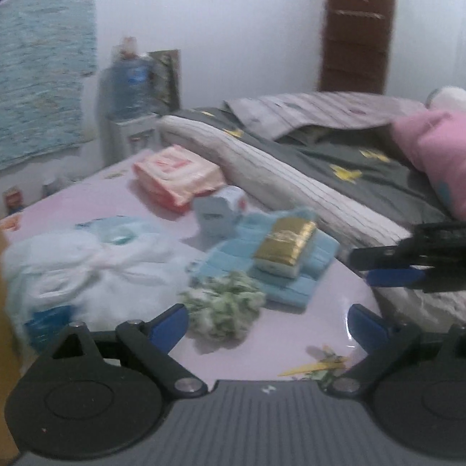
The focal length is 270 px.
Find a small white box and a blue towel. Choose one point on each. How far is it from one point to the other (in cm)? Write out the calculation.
Small white box: at (220, 211), depth ≈ 35.5 cm
Blue towel: at (232, 254), depth ≈ 34.2 cm
Difference in the image plane ≈ 6.0 cm
Depth difference = 35.5 − 34.2 = 1.3 cm
Straight-line distance = √(difference in the image plane² + depth difference²) = √(6.0² + 1.3²) = 6.1 cm
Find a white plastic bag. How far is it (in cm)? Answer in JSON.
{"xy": [113, 271], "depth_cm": 20.9}
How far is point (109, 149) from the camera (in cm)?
158.8
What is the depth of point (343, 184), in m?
0.423
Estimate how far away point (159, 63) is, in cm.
138.1
